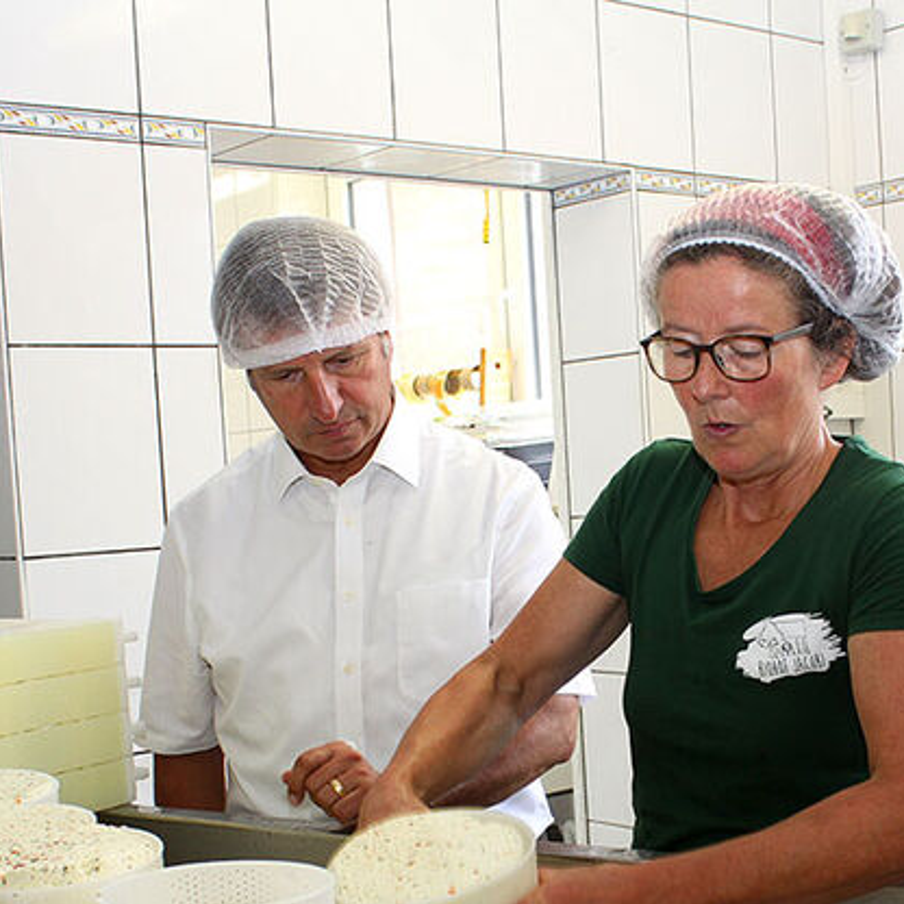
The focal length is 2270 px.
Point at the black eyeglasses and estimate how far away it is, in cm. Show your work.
Position in the image: (722, 350)
Edge pixels: (644, 359), (809, 333)
Apparent size = √((809 - 644)² + (359 - 333)²) = 167 px
Real size ≈ 13.9 cm
Depth = focal length × real size / apparent size = 2270 × 13.9 / 167 = 188.9 cm
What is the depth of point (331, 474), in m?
2.487
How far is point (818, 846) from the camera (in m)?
1.674
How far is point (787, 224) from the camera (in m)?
1.886
